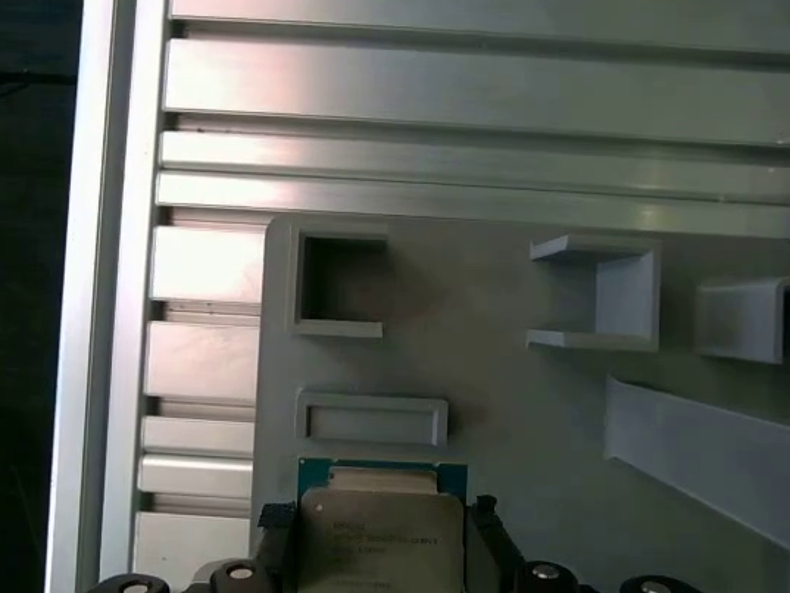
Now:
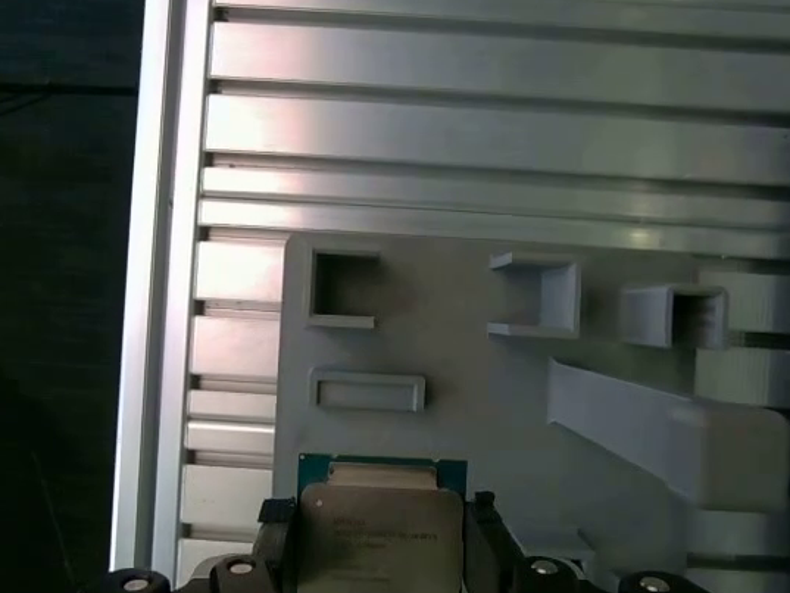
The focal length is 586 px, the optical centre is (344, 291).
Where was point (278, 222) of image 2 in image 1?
[258, 202]
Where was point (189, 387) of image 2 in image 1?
[143, 413]
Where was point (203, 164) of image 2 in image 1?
[162, 127]
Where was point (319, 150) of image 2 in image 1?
[310, 110]
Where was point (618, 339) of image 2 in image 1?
[694, 350]
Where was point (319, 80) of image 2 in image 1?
[311, 20]
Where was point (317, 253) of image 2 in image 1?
[306, 239]
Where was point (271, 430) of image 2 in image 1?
[248, 467]
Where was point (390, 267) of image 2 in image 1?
[401, 258]
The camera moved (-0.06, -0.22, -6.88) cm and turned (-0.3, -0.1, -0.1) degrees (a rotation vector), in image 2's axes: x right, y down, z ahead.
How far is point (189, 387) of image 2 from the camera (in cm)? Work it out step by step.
Same point in image 1: (143, 413)
Lens distortion: small
Without the rotation = (143, 413) rotated by (0.3, 0.1, 0.1) degrees = (144, 409)
Disparity in x = 144 − 189 = -45 px
Pixels from centre = 144 − 344 = -200 px
Depth = (focal length × move right − pixels from centre × move ahead) / disparity = (586 × (-0.06) − (-200) × (-6.88)) / (-45) = (-35.16 − 1376) / (-45) = -1411.16 / (-45) = 31.4 cm
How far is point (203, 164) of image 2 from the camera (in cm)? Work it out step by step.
Same point in image 1: (162, 127)
Lens distortion: small
Without the rotation = (162, 127) rotated by (0.3, 0.1, 0.1) degrees = (163, 123)
Disparity in y = 123 − 164 = -41 px
Pixels from centre = 123 − 291 = -168 px
Depth = (focal length × move down − pixels from centre × move ahead) / disparity = (586 × (-0.22) − (-168) × (-6.88)) / (-41) = (-128.92 − 1155.84) / (-41) = -1284.76 / (-41) = 31.3 cm
